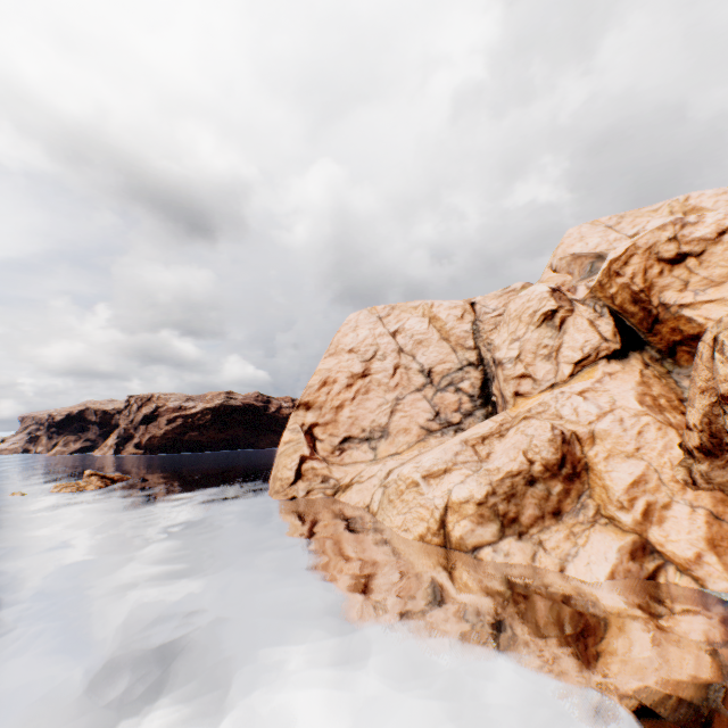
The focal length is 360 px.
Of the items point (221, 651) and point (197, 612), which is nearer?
point (221, 651)

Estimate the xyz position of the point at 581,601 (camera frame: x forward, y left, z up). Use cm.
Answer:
(1759, -1053, -1146)

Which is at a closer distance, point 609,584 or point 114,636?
point 114,636

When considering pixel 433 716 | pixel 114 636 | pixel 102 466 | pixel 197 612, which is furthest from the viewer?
pixel 102 466

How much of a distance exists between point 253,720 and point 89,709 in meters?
5.59

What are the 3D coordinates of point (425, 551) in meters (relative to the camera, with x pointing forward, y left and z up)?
(24.31, -4.14, -12.50)

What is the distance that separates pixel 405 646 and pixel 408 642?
0.33 metres

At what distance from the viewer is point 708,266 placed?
98.8ft

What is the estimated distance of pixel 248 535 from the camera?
1123 inches

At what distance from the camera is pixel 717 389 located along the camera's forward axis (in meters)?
21.0

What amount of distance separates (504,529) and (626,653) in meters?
10.0

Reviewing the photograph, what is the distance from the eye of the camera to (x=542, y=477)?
24891 mm

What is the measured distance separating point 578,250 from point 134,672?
6705 cm

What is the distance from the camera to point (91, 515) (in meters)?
35.5

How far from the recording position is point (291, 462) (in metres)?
43.8

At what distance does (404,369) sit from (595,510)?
34060 millimetres

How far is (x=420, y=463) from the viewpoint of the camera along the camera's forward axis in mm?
30641

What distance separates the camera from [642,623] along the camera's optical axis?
15.6 m

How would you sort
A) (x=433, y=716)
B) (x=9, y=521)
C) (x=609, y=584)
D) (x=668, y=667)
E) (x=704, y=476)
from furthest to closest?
1. (x=9, y=521)
2. (x=704, y=476)
3. (x=609, y=584)
4. (x=668, y=667)
5. (x=433, y=716)

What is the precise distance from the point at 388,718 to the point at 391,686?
131cm

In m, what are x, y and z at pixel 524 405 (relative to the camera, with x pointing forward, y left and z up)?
(32.94, -14.56, -3.76)

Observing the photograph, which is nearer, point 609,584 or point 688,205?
point 609,584

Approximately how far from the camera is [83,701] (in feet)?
40.2
